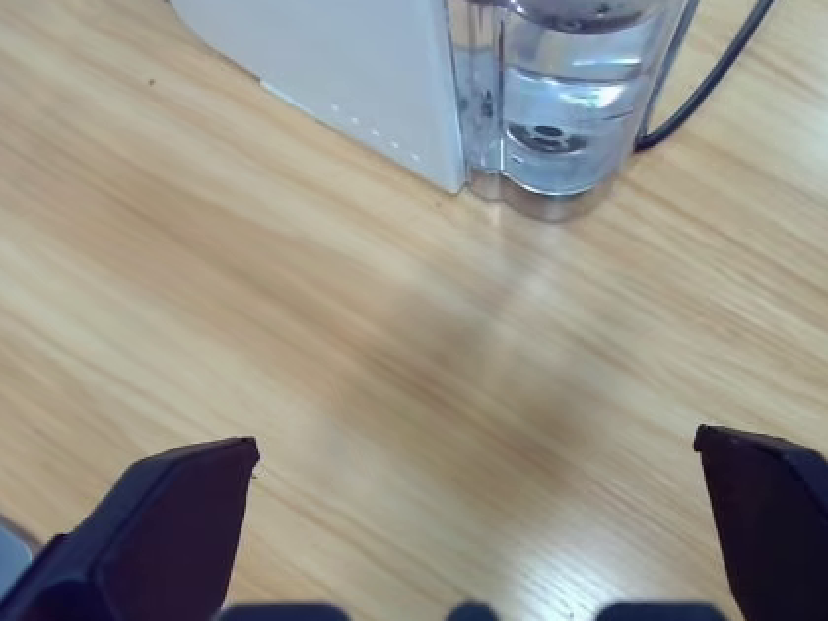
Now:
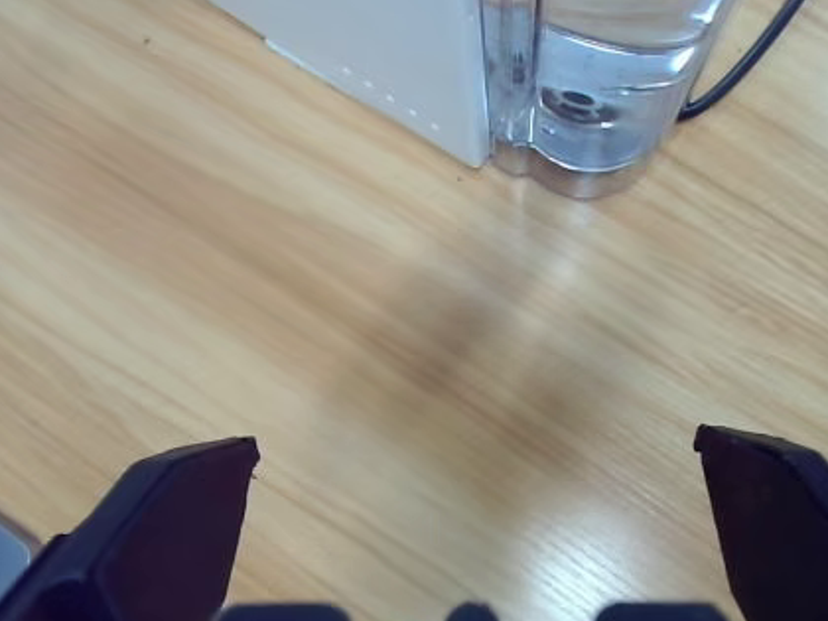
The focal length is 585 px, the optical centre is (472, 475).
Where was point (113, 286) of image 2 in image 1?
[117, 304]
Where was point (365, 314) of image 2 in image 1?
[353, 327]
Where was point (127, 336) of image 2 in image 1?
[129, 349]
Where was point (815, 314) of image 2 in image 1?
[766, 322]
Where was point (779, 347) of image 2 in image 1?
[735, 353]
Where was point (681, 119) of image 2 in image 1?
[638, 149]
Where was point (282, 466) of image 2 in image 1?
[279, 471]
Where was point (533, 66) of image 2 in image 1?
[499, 101]
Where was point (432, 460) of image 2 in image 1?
[416, 461]
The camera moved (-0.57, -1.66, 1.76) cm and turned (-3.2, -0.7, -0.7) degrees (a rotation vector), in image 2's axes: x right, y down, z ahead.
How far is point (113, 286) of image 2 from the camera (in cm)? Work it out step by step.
In image 1: (117, 304)
Lens distortion: small
Without the rotation = (117, 304) rotated by (3.2, 0.7, 0.7) degrees = (123, 265)
Shift in y = 265 − 286 = -21 px
Pixels from centre = 265 − 475 = -210 px
Depth = (focal length × move down − pixels from centre × move ahead) ÷ shift = (585 × (-1.66) − (-210) × 1.76) ÷ (-21) = (-971.1 − (-369.6)) ÷ (-21) = -601.5 ÷ (-21) = 28.6 cm
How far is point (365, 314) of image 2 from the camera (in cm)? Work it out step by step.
In image 1: (353, 327)
Lens distortion: small
Without the rotation = (353, 327) rotated by (3.2, 0.7, 0.7) degrees = (361, 291)
Shift in y = 291 − 314 = -23 px
Pixels from centre = 291 − 475 = -184 px
Depth = (focal length × move down − pixels from centre × move ahead) ÷ shift = (585 × (-1.66) − (-184) × 1.76) ÷ (-23) = (-971.1 − (-323.84)) ÷ (-23) = -647.26 ÷ (-23) = 28.1 cm
